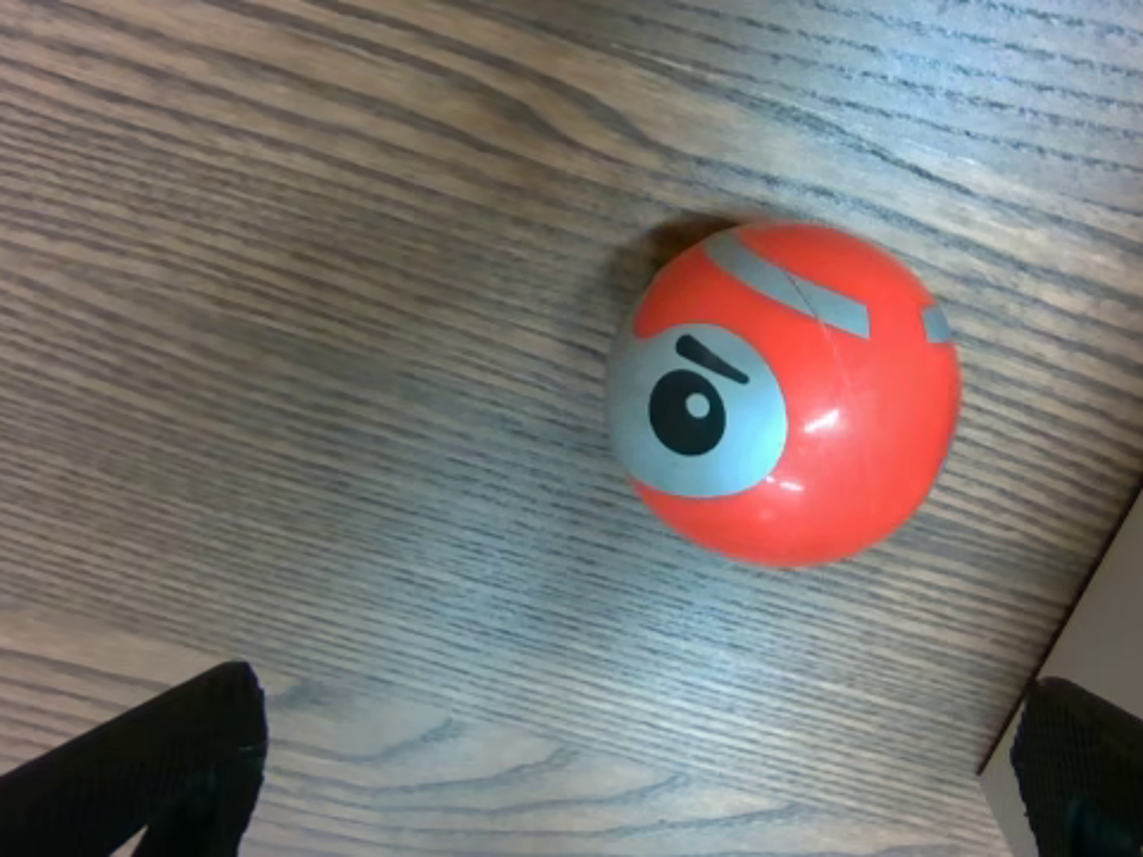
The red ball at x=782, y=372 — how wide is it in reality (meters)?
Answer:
0.053 m
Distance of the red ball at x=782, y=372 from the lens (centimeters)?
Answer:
10.7 cm
